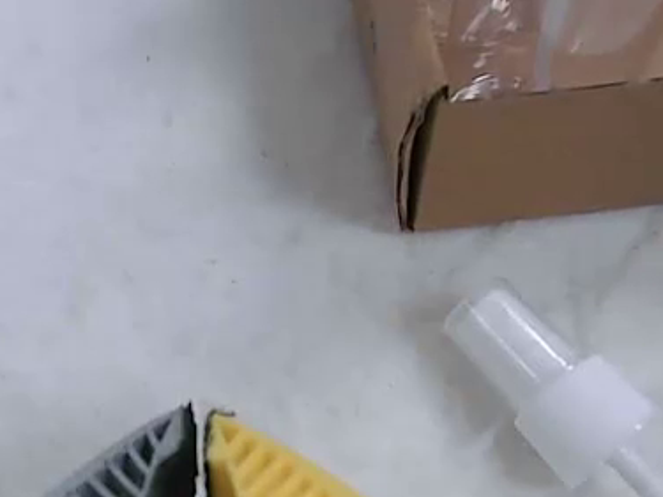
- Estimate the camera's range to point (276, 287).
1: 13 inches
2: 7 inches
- 2: 7 inches
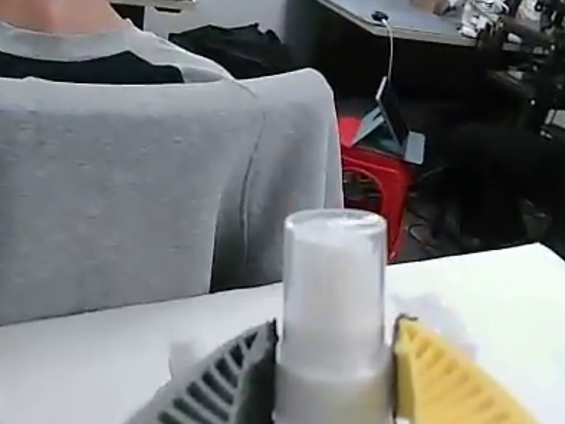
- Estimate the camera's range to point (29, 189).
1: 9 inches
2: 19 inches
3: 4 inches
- 2: 19 inches
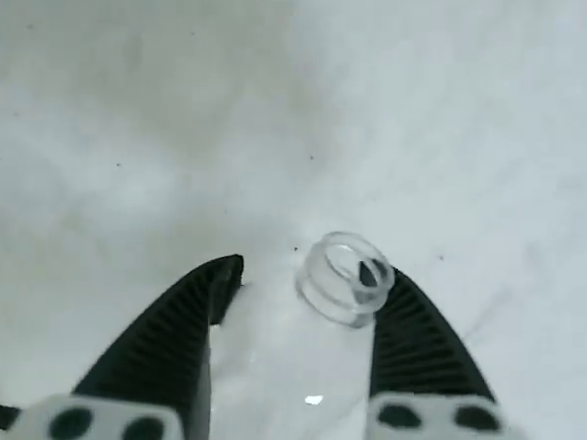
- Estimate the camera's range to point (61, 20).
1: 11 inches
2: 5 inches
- 2: 5 inches
